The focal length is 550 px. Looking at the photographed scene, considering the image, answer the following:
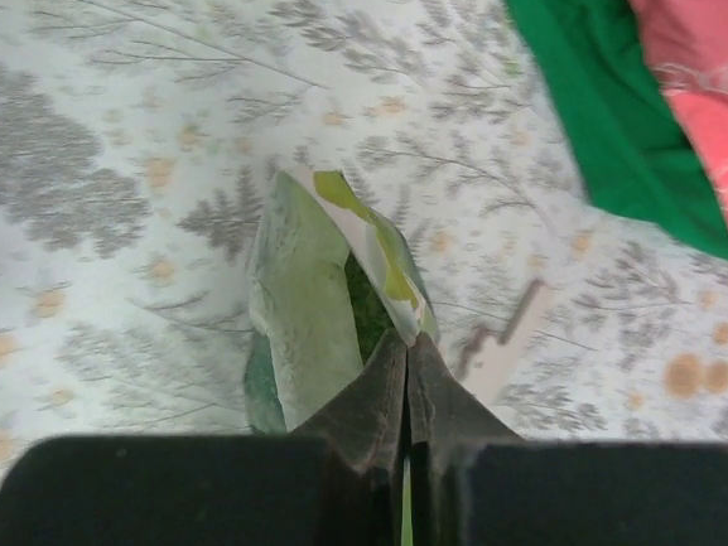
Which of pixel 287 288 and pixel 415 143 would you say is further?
pixel 415 143

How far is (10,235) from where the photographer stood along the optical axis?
1.037 ft

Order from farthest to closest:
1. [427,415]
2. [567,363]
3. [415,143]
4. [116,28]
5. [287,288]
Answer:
[567,363] → [415,143] → [116,28] → [287,288] → [427,415]

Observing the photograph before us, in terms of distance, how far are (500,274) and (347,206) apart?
0.267m

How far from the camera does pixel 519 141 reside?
0.384 m

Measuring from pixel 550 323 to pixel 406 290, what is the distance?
0.303 meters

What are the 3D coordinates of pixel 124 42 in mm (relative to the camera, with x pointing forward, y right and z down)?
(320, -135, -131)

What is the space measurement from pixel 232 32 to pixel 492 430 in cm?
31.9

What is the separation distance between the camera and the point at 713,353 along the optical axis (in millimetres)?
446

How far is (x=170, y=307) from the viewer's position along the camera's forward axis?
0.339 m

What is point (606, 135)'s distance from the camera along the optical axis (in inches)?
14.74

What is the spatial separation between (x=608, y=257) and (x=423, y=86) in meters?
0.195

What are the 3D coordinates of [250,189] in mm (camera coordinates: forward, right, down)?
(344, -69, -51)

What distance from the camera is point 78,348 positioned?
1.080 ft

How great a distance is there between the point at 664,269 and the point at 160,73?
392 mm

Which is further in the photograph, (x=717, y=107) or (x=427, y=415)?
(x=717, y=107)

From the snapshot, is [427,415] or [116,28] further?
[116,28]

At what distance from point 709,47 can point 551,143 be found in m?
0.116

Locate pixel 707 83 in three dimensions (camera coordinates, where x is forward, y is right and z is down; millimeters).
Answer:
(364, 243, -134)

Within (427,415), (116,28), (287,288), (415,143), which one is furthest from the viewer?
(415,143)

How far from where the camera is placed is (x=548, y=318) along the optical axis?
40.2 centimetres

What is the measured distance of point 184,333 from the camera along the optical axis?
0.342 meters

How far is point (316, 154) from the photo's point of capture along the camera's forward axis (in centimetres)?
35.1
